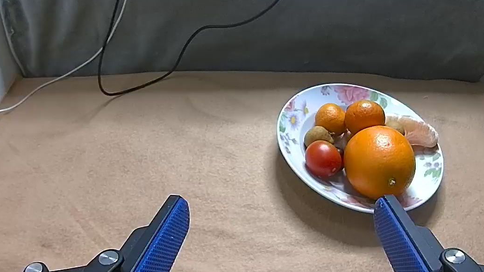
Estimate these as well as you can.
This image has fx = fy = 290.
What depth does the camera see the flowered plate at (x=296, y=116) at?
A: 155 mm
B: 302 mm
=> B
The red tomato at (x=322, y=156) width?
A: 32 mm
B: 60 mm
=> A
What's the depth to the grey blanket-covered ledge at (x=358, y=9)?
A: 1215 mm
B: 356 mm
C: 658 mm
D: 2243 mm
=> B
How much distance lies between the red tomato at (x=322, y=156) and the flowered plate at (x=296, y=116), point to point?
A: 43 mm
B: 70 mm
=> B
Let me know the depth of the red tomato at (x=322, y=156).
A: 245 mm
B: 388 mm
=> A
